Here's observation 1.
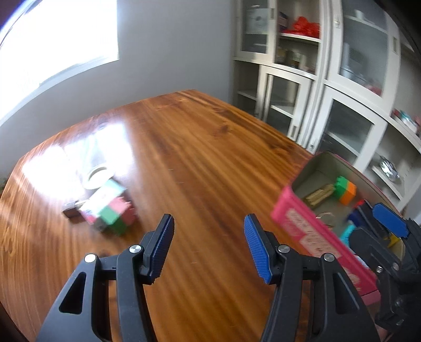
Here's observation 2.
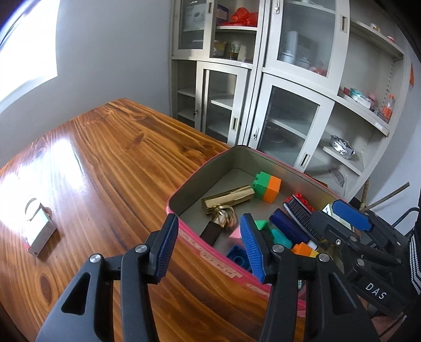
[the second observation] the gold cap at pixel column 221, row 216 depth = 8.1 inches
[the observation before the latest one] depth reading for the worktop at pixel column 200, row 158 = 12.2 inches
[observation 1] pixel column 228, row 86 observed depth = 53.5 inches
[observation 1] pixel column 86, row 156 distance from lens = 12.7 inches
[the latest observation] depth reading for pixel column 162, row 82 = 49.4 inches
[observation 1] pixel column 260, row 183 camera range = 10.3 inches
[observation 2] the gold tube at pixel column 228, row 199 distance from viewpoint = 9.0 inches
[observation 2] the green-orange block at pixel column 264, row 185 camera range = 9.4 inches
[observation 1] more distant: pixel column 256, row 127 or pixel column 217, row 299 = Pixel column 256, row 127
